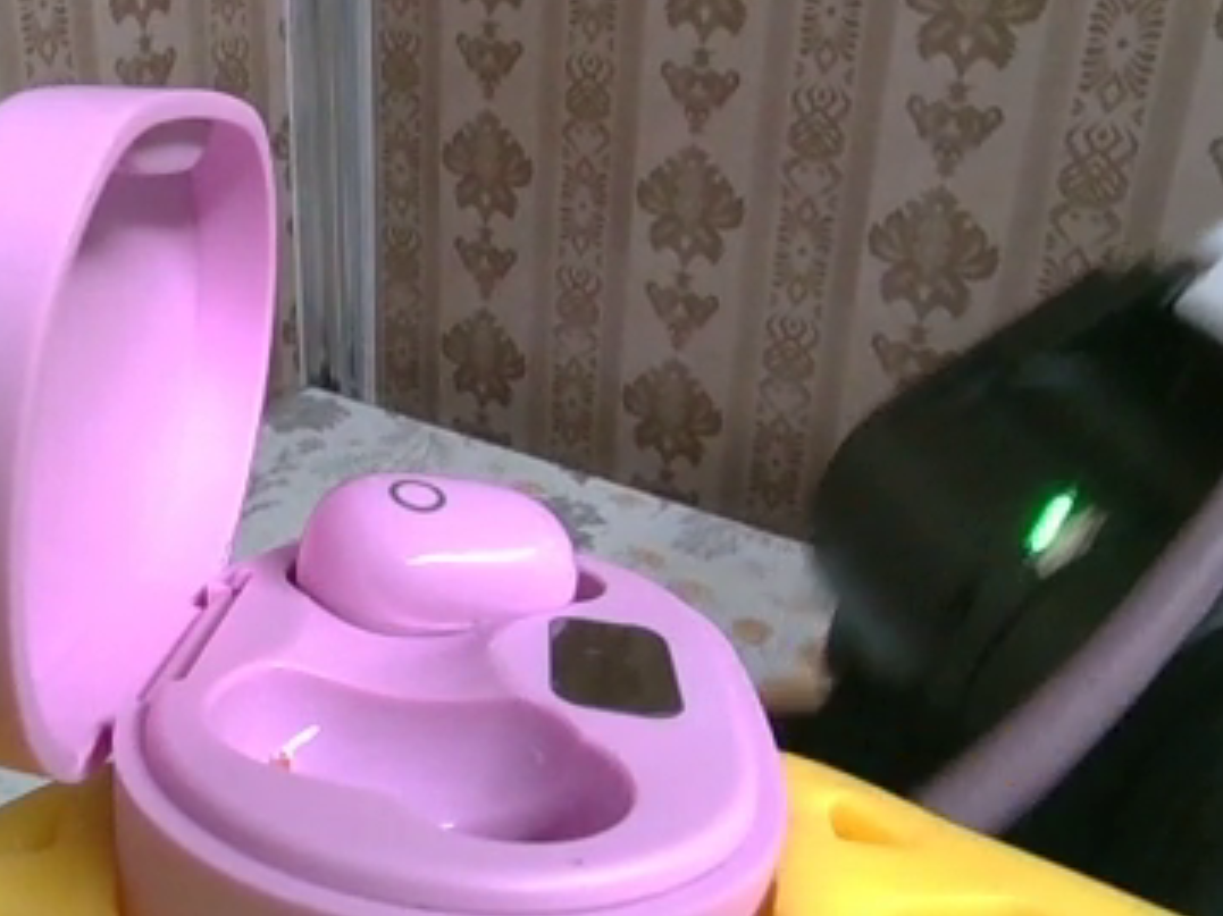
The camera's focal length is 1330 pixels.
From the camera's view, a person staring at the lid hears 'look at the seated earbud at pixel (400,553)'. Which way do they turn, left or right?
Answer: right
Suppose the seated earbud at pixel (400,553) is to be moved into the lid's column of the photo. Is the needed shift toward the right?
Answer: no
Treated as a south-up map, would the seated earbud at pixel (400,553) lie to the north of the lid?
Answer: yes
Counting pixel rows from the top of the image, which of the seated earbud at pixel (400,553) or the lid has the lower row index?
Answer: the lid
